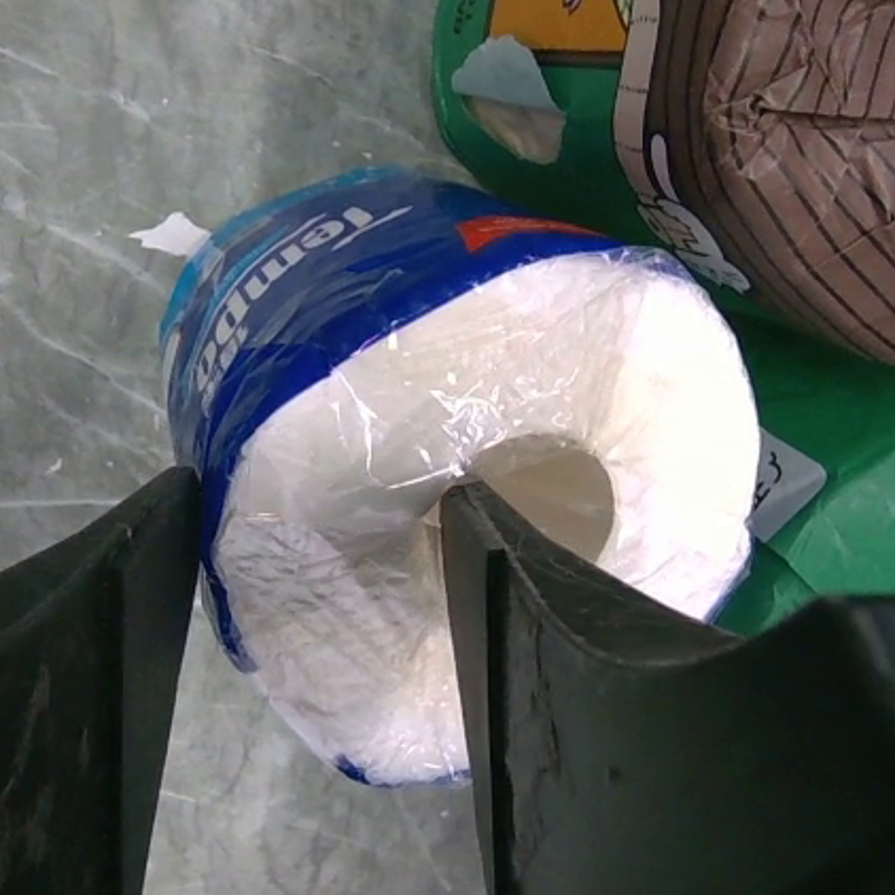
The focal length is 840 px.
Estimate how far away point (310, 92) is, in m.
0.218
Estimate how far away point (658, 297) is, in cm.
13.6
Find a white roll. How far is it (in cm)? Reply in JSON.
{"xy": [580, 380], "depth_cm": 13.8}
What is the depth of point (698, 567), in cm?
16.1
